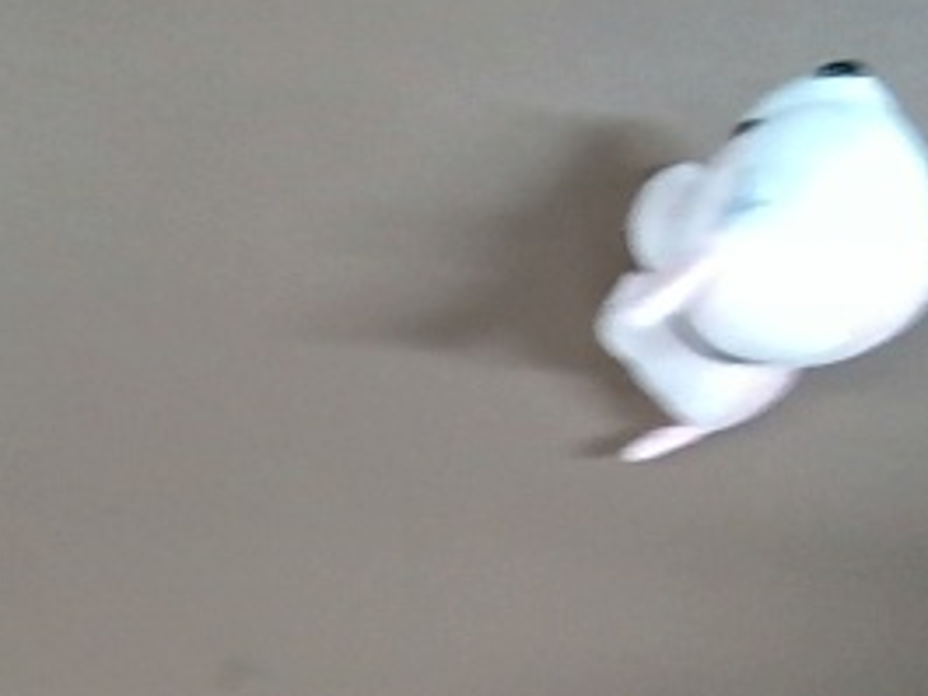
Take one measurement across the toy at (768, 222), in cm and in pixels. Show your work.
Actual size: about 9.4 cm
Opposite edges: (726, 143), (841, 359)
Size in the image = sqrt((841 - 726)^2 + (359 - 143)^2) = 245 px
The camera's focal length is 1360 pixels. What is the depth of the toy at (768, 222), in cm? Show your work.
Distance from the camera = focal length * actual size / size in the image = 1360 * 9.4 / 245 = 52.2 cm
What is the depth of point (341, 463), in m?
0.660
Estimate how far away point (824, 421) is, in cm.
67.0
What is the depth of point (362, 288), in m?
0.641
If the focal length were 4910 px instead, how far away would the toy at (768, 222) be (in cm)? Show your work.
Distance from the camera = focal length * actual size / size in the image = 4910 * 9.4 / 245 = 188.4 cm
